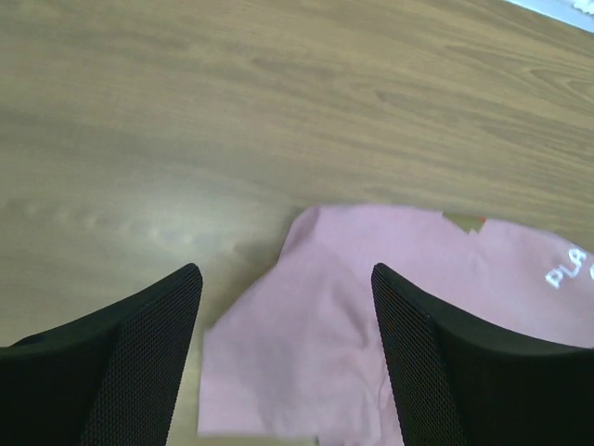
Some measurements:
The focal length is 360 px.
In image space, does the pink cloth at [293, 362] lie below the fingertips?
yes
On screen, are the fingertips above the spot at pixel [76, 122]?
no
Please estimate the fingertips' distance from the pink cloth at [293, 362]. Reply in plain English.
roughly 18.8 centimetres
